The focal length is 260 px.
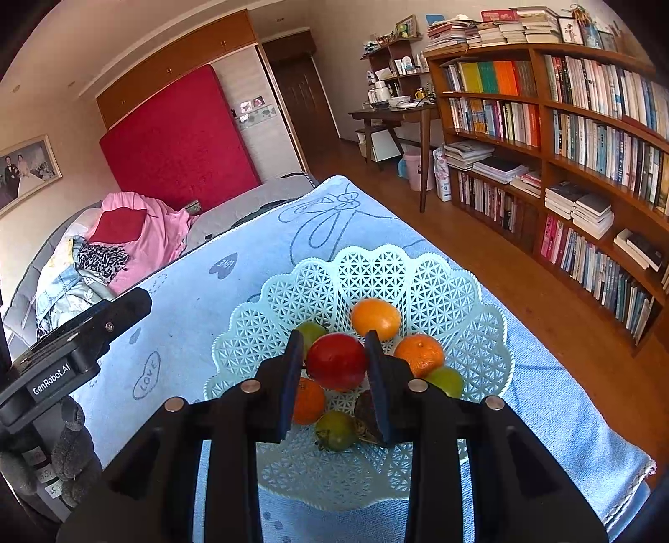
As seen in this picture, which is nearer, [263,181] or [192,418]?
[192,418]

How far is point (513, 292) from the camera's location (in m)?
1.001

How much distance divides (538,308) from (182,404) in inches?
50.65

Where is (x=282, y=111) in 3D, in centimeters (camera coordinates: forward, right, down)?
(286.6, -65.0, -214.9)

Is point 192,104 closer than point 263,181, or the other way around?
point 192,104

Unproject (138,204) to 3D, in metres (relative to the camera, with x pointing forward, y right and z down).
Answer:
(1.643, -1.610, -0.583)

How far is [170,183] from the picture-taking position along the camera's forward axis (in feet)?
8.490

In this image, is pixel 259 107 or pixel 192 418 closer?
pixel 192 418

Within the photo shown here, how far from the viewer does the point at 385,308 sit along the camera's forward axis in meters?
0.212

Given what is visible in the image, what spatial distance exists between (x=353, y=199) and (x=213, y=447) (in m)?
0.466

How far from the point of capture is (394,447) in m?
0.139

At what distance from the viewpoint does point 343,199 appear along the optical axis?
48.4 cm

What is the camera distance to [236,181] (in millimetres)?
2811

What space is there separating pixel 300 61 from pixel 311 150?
212.2cm

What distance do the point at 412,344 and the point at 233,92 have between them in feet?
11.538

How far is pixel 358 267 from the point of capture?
25.3 centimetres

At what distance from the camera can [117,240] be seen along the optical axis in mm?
1286
